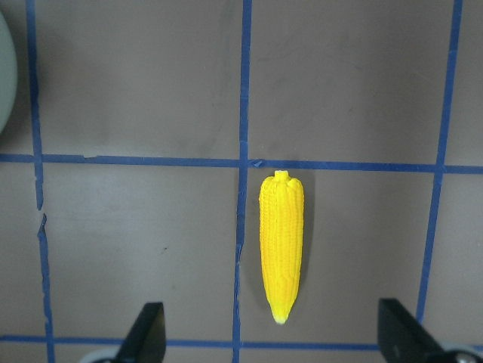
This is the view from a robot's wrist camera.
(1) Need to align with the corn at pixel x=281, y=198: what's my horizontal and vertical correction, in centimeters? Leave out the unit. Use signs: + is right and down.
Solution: (2.7, -1.8)
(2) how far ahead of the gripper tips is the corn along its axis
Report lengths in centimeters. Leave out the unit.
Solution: 21.9
